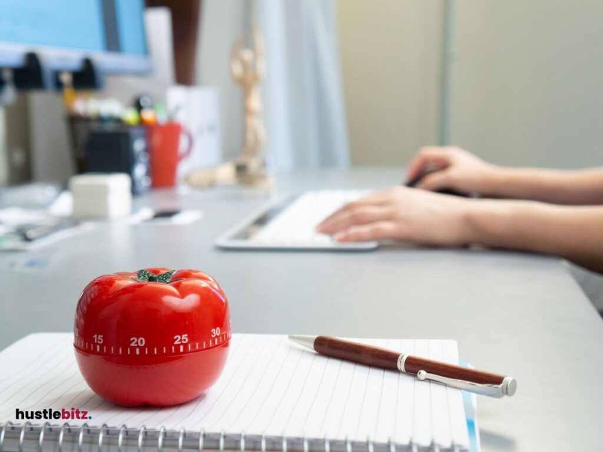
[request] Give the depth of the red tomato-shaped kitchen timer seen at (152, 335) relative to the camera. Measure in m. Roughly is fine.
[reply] roughly 0.52m
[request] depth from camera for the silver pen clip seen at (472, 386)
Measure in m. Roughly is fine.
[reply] roughly 0.53m
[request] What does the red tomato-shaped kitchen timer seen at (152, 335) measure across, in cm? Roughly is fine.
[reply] roughly 7cm
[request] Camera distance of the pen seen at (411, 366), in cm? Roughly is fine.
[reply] roughly 56cm
